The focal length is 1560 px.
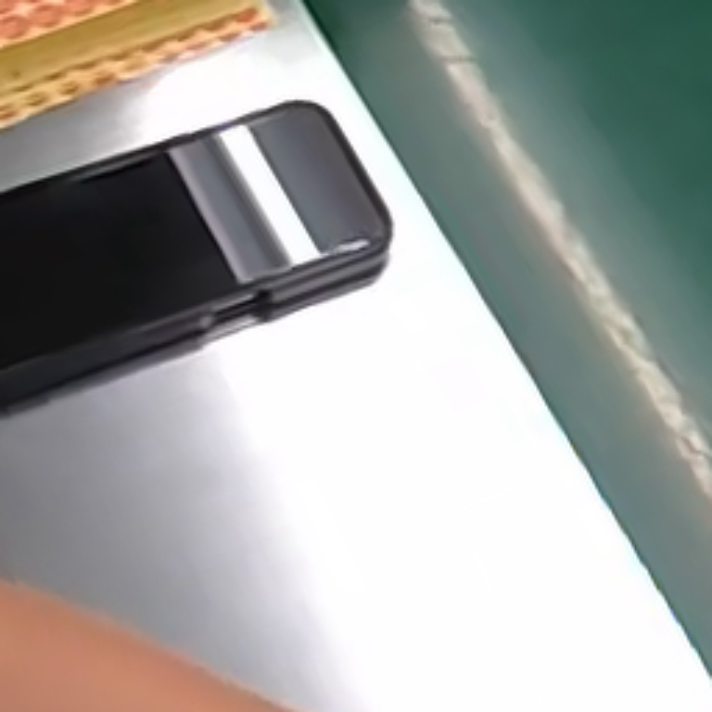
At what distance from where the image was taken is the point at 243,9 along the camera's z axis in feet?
2.108

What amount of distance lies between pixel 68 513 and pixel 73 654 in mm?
90

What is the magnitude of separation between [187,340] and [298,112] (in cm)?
10.7

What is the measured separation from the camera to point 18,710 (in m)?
0.440

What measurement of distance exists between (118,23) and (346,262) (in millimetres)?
142

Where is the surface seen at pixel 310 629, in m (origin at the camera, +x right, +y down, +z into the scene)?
(-0.016, 0.097, 0.565)

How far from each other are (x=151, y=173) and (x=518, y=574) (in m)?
0.277

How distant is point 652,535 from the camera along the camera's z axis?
1.954 feet

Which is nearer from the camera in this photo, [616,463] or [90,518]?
[90,518]

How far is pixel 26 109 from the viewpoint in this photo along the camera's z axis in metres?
0.623

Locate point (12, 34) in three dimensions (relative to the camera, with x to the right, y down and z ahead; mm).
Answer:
(-137, -128, 619)

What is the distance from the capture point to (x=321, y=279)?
583 mm

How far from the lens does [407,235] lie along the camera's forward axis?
67.1 centimetres

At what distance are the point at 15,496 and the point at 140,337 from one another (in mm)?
73

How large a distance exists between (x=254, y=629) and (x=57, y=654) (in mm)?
123

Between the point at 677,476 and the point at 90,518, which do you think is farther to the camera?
the point at 677,476

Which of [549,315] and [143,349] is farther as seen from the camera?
[549,315]

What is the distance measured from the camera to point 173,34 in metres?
0.632

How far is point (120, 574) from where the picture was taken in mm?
545

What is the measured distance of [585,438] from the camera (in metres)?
0.614

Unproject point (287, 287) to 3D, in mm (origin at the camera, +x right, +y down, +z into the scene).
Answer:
(-25, -25, 579)
